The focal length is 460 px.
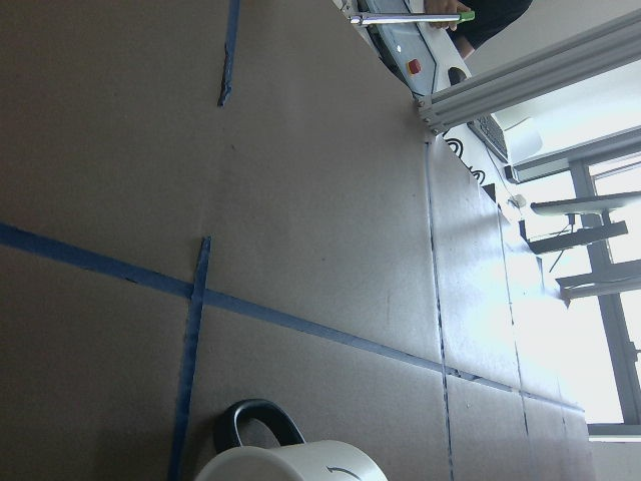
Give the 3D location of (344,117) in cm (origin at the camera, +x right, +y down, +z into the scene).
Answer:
(2.6, -13.6, 50.9)

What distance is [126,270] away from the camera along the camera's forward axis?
0.255 meters

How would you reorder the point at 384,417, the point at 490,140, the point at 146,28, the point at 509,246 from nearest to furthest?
1. the point at 146,28
2. the point at 384,417
3. the point at 509,246
4. the point at 490,140

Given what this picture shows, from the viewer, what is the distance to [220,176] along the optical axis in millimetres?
332

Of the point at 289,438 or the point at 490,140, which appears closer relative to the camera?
the point at 289,438

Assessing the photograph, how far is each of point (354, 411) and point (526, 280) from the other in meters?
0.848

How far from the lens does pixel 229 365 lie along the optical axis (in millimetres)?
301

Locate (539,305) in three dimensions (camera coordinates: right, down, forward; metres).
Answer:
(0.553, 0.159, 1.175)

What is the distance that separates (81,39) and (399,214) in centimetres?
39.9

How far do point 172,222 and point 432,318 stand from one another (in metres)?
0.401

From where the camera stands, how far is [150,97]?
0.294 metres

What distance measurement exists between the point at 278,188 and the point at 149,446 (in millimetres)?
214

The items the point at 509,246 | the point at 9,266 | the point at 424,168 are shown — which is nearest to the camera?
the point at 9,266

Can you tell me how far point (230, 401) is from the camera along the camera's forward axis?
295mm

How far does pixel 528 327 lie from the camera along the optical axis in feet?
3.374

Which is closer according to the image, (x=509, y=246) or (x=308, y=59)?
(x=308, y=59)

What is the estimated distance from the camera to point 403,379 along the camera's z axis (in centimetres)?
49.3

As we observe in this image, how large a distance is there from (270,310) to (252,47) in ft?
0.735

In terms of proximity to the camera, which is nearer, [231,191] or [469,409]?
[231,191]

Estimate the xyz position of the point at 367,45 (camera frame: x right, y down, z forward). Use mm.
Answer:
(61, -257, 608)

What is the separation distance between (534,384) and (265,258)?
82.7cm

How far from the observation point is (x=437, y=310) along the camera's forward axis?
613mm

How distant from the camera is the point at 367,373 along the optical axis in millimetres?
437
